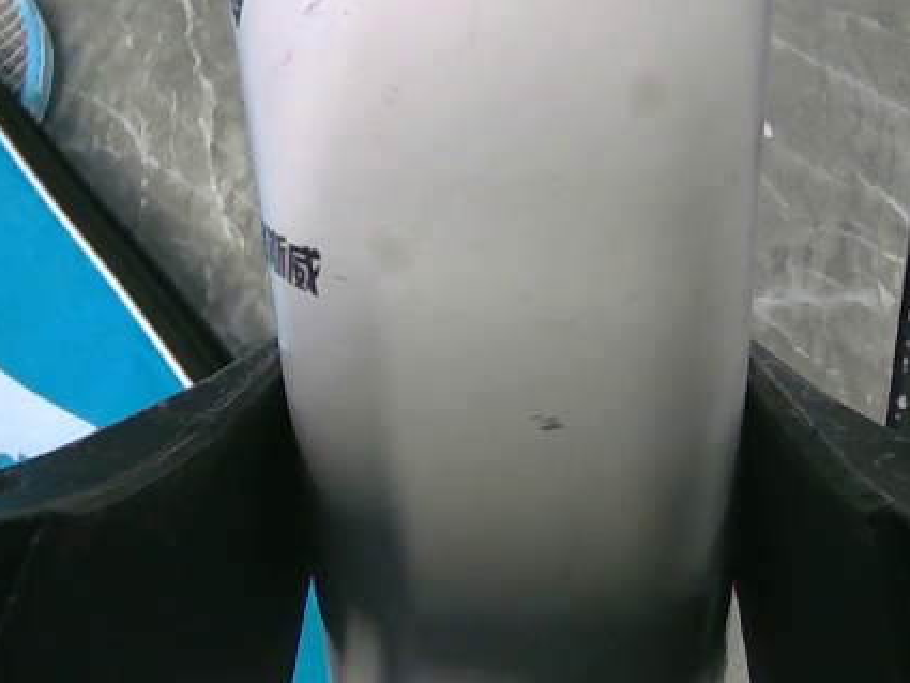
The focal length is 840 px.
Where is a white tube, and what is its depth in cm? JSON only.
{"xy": [508, 153], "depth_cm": 8.0}
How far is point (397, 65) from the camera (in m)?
0.08
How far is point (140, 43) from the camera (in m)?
0.45
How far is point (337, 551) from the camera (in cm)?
10.1
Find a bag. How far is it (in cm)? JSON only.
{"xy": [13, 345], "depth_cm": 33.1}
